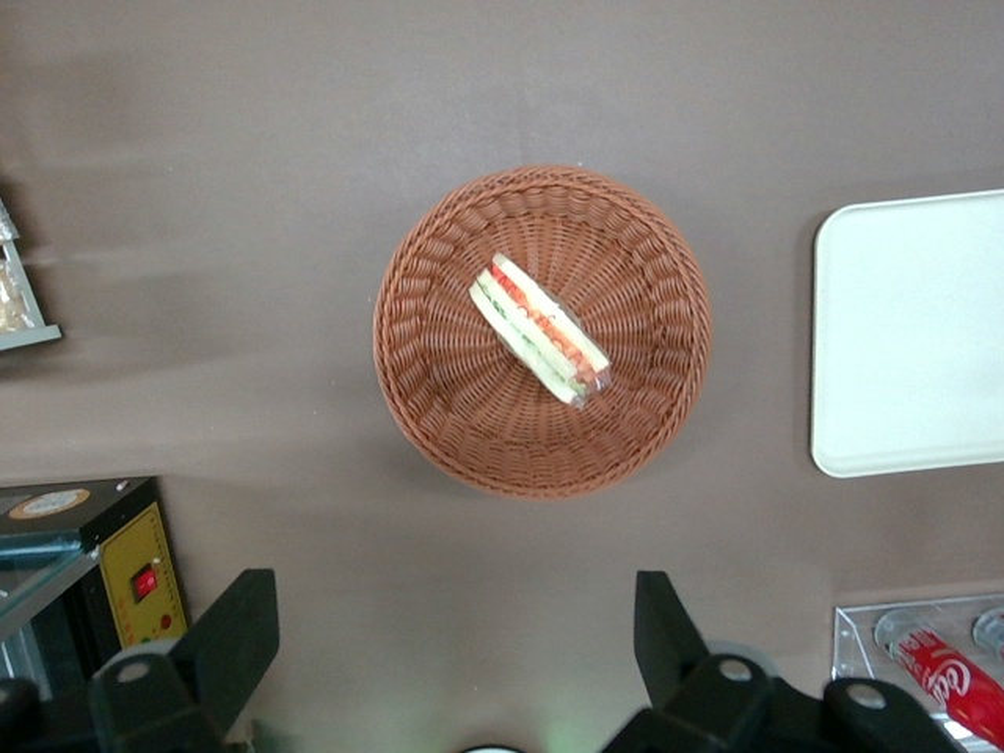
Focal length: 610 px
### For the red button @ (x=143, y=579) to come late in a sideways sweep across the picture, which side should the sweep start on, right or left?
right

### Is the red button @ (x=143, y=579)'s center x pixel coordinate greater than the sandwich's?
no

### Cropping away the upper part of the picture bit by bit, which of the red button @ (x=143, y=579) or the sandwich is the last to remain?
the red button

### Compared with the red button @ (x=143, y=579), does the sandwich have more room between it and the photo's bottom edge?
yes

